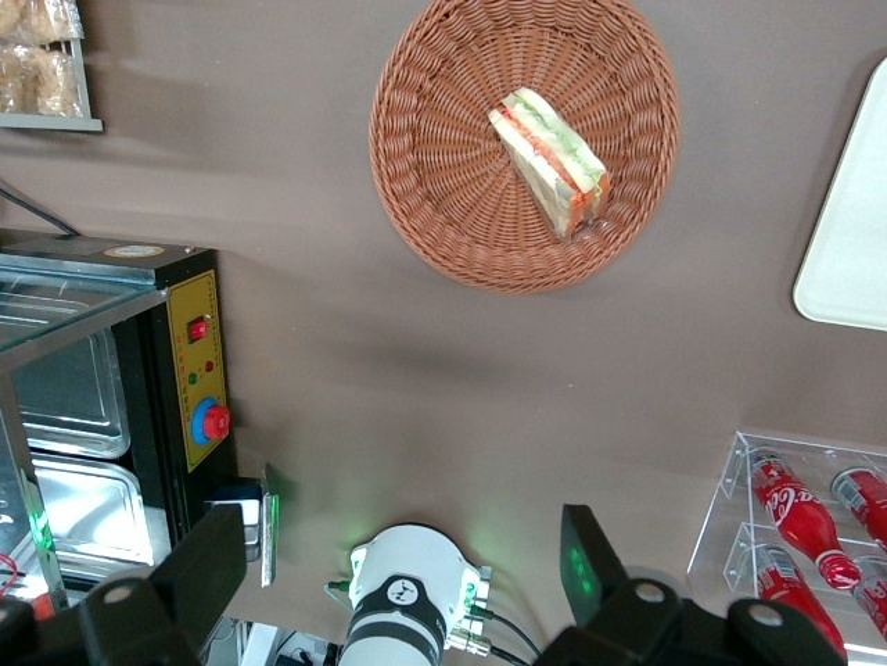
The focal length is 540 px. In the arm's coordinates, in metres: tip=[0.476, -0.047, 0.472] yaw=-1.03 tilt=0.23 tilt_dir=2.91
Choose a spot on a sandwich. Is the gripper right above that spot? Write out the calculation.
Sandwich: at (564, 176)
Going straight down, the gripper lands at: (499, 256)
Error right in the image ≈ 0.060 m
Error up in the image ≈ 0.086 m
Image right, in the arm's axes = (cos(yaw), sin(yaw)) = (cos(-1.03), sin(-1.03)) = (0.515, -0.857)
Image up, in the arm's axes = (-sin(yaw), cos(yaw)) = (0.857, 0.515)
Move = error right × image right + error up × image up = 0.060 × (0.515, -0.857) + 0.086 × (0.857, 0.515) = (0.105, -0.007) m
Goal = tip + move = (0.476, -0.047) + (0.105, -0.007) = (0.581, -0.054) m
Length of the move = √(0.105² + (-0.007)²) = 0.105 m
Lined up (within 0.02 m)? 0.105 ≥ 0.02, so no
